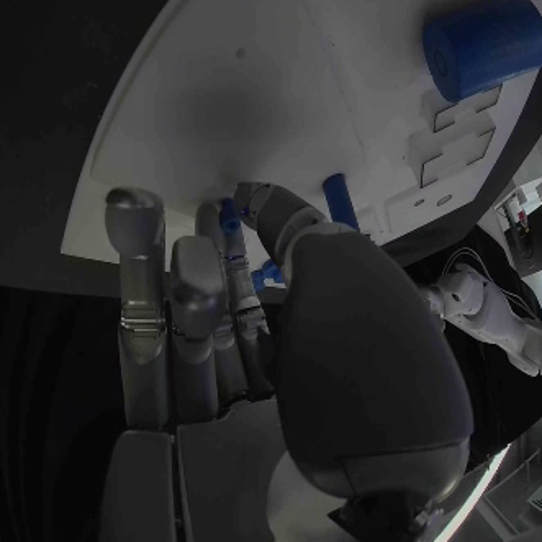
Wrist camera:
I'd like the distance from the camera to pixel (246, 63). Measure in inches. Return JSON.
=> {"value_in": 2.5}
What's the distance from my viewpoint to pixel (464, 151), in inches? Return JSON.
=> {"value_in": 4.7}
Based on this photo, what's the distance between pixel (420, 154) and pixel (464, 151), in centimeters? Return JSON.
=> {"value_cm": 4.4}
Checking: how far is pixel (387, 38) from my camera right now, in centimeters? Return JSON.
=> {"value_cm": 6.9}
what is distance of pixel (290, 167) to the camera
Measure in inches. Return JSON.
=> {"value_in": 4.7}
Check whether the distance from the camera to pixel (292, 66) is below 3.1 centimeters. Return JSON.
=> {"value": false}
